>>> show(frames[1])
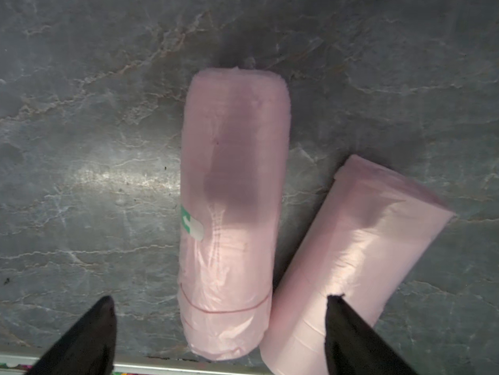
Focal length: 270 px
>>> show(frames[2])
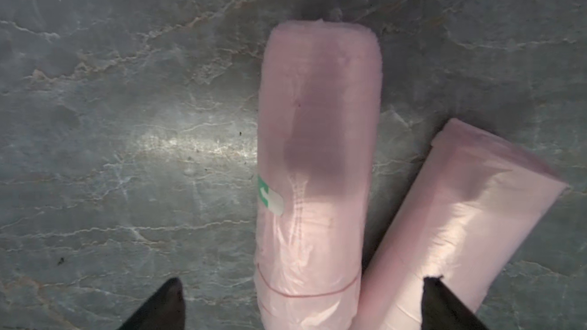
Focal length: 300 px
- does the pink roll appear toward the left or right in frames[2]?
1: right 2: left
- 1: right
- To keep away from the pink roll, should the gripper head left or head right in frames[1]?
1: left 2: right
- 1: left
